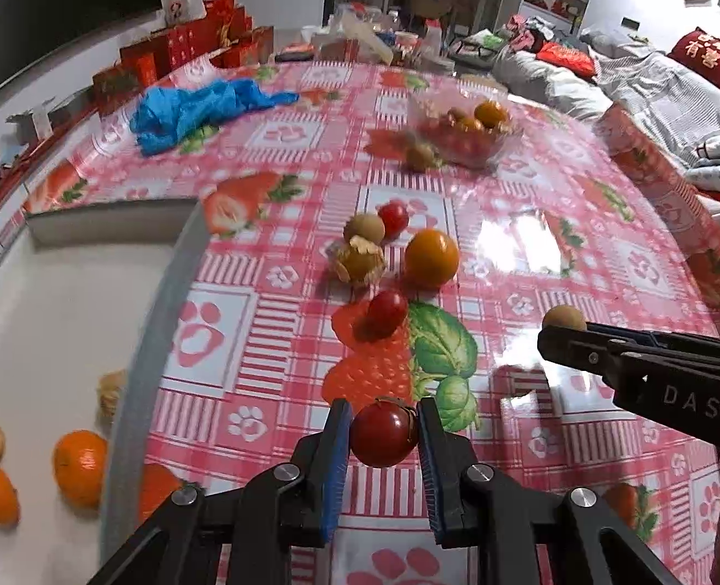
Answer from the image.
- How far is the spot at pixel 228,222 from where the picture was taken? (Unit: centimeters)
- 24.1 centimeters
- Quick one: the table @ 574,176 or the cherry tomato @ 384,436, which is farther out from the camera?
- the table
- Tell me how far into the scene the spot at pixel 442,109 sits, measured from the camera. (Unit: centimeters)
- 34.4 centimeters
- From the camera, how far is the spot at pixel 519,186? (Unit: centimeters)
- 30.6 centimeters
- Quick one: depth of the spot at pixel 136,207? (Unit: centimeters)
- 20.4 centimeters
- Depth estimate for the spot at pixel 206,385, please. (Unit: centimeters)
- 16.2 centimeters
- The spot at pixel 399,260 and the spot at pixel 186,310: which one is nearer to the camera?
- the spot at pixel 186,310
